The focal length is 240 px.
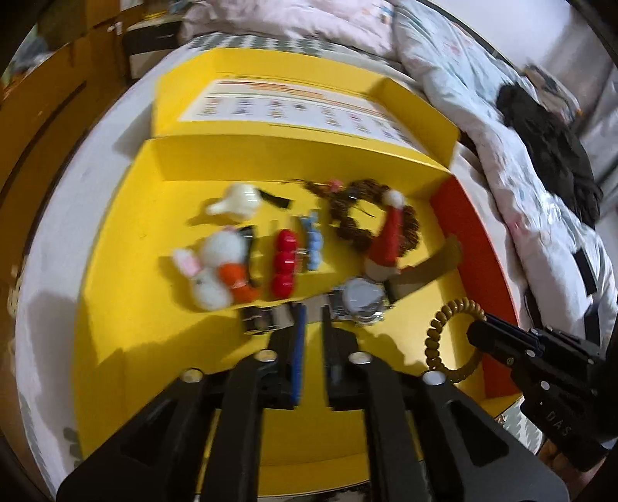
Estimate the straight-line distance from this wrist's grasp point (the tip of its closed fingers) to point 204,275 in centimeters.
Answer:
7.0

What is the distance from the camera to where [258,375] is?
0.070m

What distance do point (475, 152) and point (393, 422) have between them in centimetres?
52.8

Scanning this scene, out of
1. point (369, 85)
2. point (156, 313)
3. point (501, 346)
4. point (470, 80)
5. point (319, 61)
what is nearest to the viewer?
point (501, 346)

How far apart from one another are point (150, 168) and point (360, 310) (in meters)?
0.217

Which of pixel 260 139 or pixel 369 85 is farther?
pixel 369 85

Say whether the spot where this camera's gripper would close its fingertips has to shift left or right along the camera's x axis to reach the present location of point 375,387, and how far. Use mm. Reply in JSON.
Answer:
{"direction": "right", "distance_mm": 20}

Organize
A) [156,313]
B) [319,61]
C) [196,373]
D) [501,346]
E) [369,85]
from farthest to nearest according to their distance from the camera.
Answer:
[369,85], [319,61], [156,313], [501,346], [196,373]

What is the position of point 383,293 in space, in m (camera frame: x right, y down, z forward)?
(0.055, 0.032, 0.174)

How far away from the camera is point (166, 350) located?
0.136m

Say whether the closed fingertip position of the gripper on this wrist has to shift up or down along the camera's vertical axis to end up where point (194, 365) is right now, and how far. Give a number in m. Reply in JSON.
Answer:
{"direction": "down", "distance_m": 0.043}

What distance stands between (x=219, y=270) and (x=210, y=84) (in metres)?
0.296

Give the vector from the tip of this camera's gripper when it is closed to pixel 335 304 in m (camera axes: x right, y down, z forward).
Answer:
(0.018, 0.003, 0.040)

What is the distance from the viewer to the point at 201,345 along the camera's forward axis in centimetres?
14.4

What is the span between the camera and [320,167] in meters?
0.226

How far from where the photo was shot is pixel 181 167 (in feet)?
0.648

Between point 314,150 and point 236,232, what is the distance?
108mm

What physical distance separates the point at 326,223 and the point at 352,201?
0.032m

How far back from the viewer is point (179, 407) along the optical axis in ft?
0.163

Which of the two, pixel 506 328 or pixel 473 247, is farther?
pixel 473 247

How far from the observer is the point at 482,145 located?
1.132 feet

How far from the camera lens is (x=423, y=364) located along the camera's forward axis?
0.168 meters

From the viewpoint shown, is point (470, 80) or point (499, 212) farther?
point (470, 80)

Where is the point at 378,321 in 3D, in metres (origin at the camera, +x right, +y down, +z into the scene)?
(0.054, 0.055, 0.180)

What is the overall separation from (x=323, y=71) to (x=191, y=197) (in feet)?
1.086

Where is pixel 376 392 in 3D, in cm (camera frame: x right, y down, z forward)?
(1.9, 4.1, 5.9)

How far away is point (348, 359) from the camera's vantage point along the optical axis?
0.252 feet
